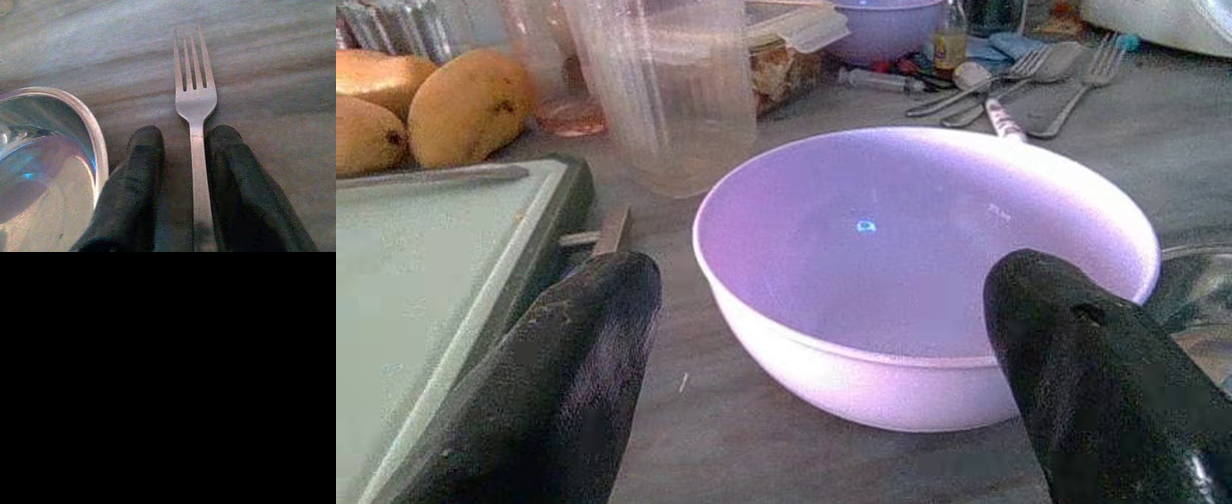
<question>Tell me how far into the scene the fork @ (x=195, y=100) sits, measured from the camera.</question>
<answer>0.110 m</answer>
<question>Point (x=223, y=69) from the fork @ (x=195, y=100), distance?</question>
<answer>0.026 m</answer>
<question>What depth does the camera see point (x=223, y=69) at?</question>
<answer>0.118 m</answer>
<question>camera to point (x=172, y=63) longer than camera to point (x=288, y=149)?</question>
<answer>yes</answer>
<question>Of point (x=213, y=19) and point (x=291, y=36), which is a longer way from the camera?</question>
<answer>point (x=213, y=19)</answer>
<question>Where along the depth axis is point (x=175, y=233), counting from the camera?</question>
<answer>0.076 m</answer>
<question>What's the camera depth reading for point (x=117, y=174)?</question>
<answer>0.065 m</answer>
<question>What is the Euclidean distance between point (x=213, y=19) and point (x=172, y=63)?</question>
<answer>0.045 m</answer>
